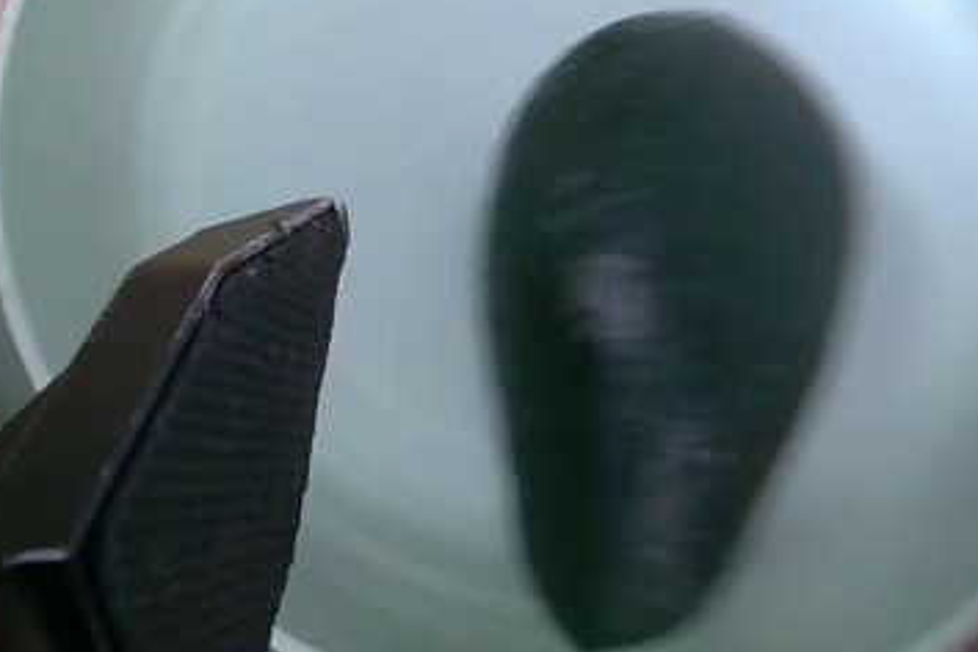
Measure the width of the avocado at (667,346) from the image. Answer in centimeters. 4.8 centimeters
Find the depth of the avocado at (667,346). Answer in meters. 0.140 meters
